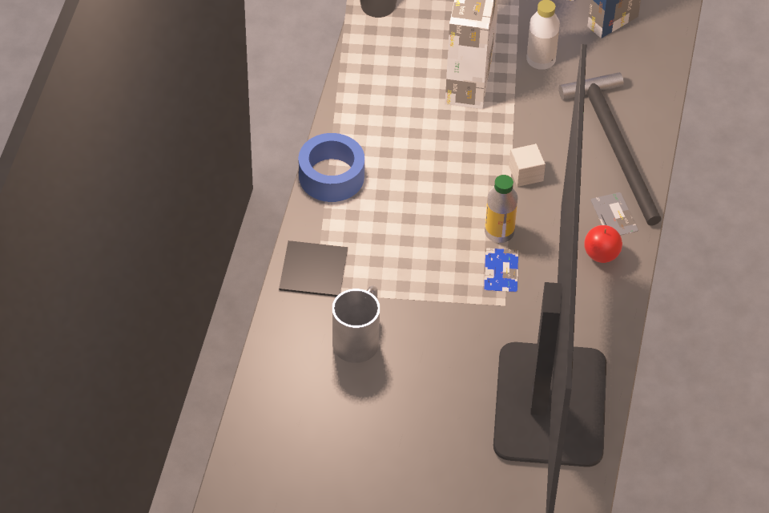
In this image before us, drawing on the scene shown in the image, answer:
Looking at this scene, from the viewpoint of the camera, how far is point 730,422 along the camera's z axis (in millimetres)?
4689

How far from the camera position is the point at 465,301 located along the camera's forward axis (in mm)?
3697

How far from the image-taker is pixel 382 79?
398.7cm

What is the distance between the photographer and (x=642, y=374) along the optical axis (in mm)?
4757

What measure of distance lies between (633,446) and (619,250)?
1.014m

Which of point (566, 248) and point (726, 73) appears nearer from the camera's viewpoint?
point (566, 248)

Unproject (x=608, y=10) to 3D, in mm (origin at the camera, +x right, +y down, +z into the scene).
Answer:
(392, -431, 4004)

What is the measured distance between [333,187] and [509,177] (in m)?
0.304

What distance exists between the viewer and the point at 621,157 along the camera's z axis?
386.0cm

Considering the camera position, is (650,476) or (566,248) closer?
(566,248)

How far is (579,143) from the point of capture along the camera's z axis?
3253 millimetres

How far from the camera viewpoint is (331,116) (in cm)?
393.3

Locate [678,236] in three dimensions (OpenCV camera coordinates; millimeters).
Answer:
(642, -45, 4982)

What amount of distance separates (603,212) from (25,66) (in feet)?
6.238

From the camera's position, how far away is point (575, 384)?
359.0 cm

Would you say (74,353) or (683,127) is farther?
(683,127)

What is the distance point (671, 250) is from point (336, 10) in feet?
3.335

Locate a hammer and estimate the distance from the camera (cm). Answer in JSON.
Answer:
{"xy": [616, 138], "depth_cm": 388.1}
